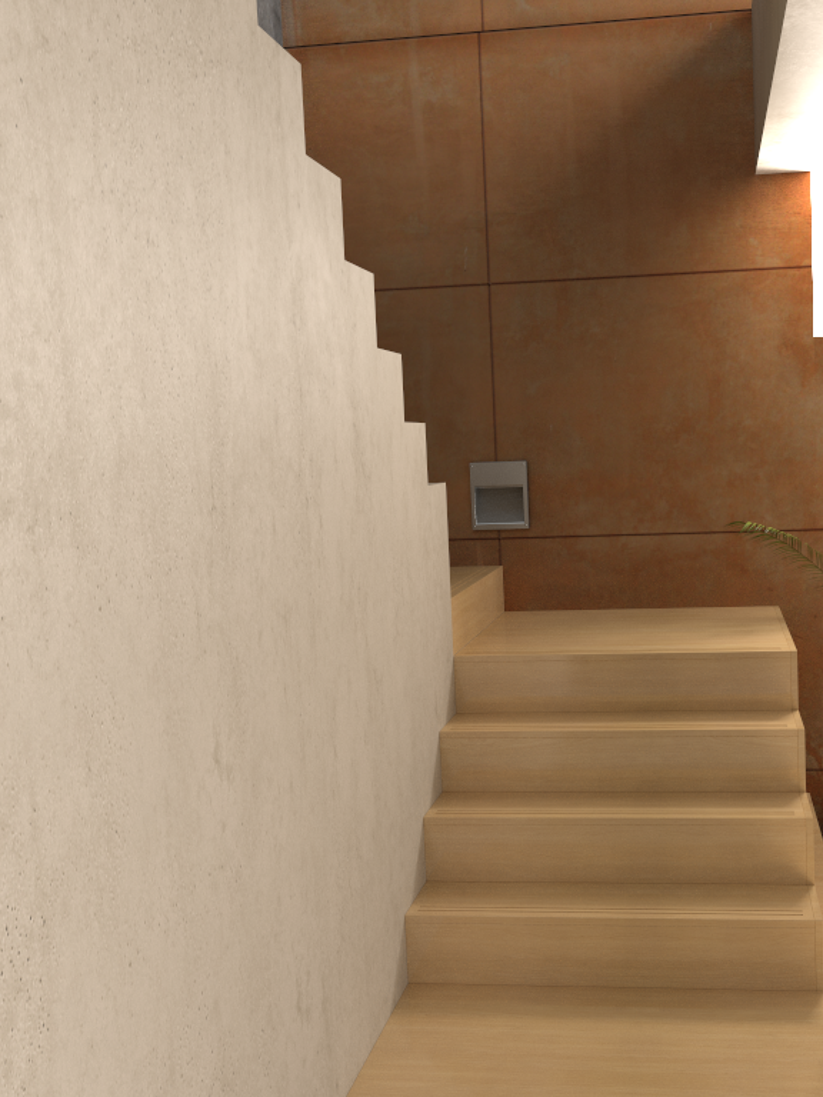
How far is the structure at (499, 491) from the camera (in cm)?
491.6
